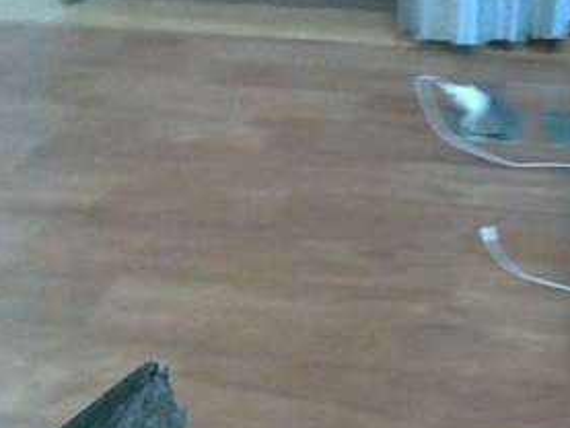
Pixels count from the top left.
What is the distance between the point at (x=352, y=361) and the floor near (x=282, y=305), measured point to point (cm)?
12.9 centimetres
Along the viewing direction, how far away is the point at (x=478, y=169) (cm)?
It's 123.1 centimetres away.
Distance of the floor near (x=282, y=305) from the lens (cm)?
About 98.8 centimetres from the camera.
